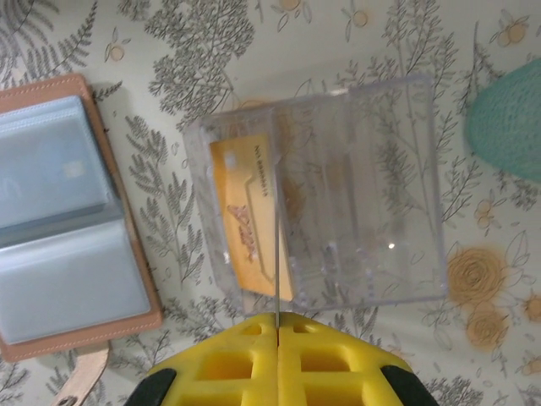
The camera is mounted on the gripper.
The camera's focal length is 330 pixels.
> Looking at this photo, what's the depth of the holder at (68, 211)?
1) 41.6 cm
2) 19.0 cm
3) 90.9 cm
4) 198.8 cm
2)
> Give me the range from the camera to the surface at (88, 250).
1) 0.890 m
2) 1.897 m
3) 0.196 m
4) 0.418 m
3)
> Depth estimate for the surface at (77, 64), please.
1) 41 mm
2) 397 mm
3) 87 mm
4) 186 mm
4)
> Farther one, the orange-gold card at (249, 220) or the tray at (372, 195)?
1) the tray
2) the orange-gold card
1)
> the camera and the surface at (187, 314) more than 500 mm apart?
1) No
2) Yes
1)
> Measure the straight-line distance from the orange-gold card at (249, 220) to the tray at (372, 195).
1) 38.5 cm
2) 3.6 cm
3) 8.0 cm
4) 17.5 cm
3)
